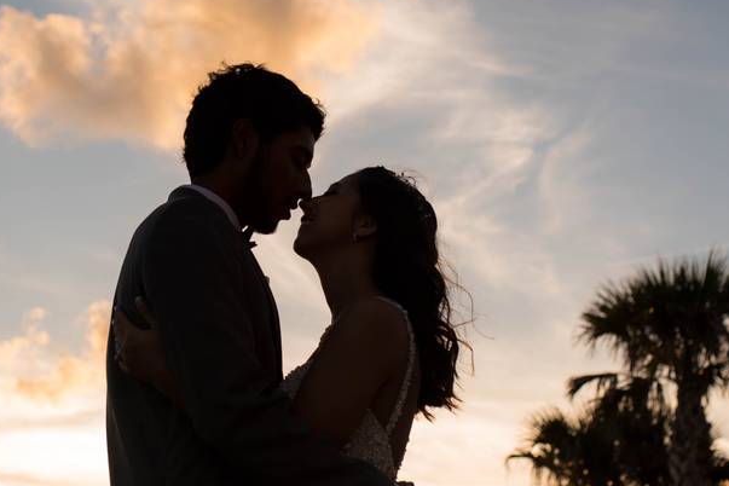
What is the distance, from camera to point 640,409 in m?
25.7

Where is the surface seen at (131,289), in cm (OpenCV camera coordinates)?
(-66, 13, 348)

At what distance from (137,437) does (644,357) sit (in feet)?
75.0

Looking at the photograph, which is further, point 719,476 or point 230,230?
point 719,476

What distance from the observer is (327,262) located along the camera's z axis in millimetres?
4245

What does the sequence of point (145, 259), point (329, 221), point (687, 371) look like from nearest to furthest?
point (145, 259) < point (329, 221) < point (687, 371)

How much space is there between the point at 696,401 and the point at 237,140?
73.1 ft

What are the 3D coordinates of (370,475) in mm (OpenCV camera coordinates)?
(16, 632, 3317)

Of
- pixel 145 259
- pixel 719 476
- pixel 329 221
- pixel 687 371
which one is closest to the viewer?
pixel 145 259

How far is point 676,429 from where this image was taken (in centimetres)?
2460

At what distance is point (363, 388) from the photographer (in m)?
3.58

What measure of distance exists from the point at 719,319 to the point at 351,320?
72.3ft

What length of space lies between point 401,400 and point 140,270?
3.06 ft

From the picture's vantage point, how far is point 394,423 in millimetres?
3765

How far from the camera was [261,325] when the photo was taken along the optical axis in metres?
3.36

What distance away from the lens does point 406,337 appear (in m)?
3.78

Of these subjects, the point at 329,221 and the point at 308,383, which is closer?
the point at 308,383

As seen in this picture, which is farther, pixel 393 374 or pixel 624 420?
pixel 624 420

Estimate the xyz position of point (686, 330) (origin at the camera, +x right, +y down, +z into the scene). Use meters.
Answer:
(6.50, 1.77, 24.60)

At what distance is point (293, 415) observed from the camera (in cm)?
321

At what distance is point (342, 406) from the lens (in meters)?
3.52

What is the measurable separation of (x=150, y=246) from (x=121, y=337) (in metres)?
0.27

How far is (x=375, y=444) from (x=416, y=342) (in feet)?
1.46
